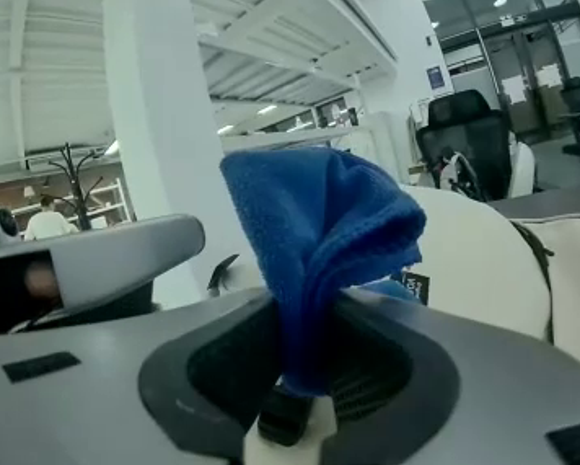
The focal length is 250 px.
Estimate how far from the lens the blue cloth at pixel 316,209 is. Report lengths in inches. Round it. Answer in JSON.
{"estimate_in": 4}
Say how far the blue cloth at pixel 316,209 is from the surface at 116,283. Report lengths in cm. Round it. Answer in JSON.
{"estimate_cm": 9}
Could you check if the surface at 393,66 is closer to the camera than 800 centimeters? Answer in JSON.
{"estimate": true}
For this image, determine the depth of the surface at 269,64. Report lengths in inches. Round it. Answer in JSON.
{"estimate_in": 43}
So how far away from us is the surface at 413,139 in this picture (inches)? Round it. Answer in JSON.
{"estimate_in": 184}
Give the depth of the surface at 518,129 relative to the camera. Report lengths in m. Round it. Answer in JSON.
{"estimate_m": 3.54}
